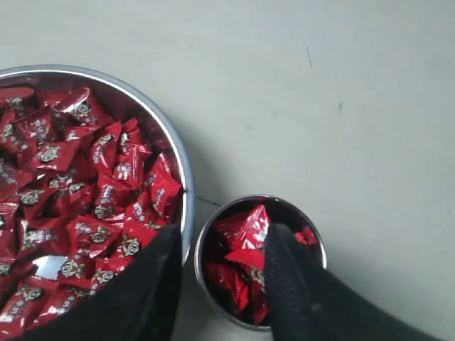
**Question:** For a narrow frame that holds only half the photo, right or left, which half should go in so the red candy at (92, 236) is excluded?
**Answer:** right

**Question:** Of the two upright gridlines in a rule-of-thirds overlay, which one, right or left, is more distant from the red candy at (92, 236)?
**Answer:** right

